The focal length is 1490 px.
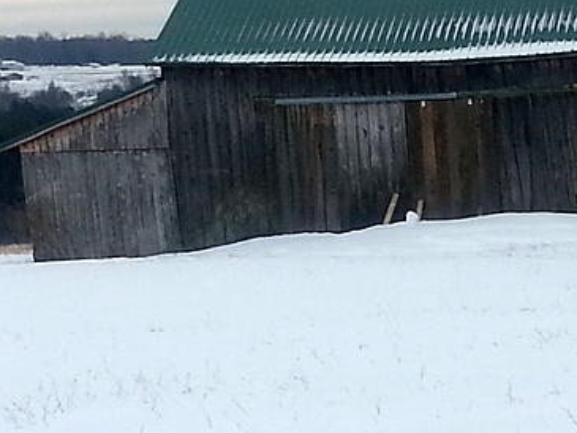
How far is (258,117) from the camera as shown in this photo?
2903cm

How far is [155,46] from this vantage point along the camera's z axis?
96.1 ft

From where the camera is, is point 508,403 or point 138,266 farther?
point 138,266

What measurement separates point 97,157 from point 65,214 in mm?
1310

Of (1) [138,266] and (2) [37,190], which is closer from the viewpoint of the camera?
(1) [138,266]

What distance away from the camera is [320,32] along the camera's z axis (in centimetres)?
2925

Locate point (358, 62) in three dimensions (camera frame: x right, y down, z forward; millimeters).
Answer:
(1317, -2929, 28237)

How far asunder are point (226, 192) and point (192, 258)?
369cm

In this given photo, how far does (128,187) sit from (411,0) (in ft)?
22.2

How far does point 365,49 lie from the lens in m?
28.6

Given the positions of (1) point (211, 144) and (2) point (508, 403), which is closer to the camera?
(2) point (508, 403)

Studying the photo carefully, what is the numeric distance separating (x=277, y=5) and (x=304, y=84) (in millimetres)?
2347

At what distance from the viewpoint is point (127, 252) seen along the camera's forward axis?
29684 millimetres

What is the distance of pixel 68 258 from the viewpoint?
1180 inches

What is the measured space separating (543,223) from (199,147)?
7113 millimetres

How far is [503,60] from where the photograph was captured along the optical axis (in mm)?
27609

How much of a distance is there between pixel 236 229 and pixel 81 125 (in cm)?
372

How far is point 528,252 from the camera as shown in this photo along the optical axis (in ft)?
73.6

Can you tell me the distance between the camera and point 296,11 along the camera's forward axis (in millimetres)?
29968

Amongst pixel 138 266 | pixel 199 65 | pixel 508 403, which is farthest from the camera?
pixel 199 65

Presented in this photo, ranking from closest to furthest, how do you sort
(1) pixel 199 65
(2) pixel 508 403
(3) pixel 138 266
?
(2) pixel 508 403 → (3) pixel 138 266 → (1) pixel 199 65

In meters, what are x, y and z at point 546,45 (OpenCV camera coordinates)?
(4.82, -3.20, 27.55)

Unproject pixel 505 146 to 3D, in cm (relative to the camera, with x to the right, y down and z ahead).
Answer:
(409, -132, 2796)
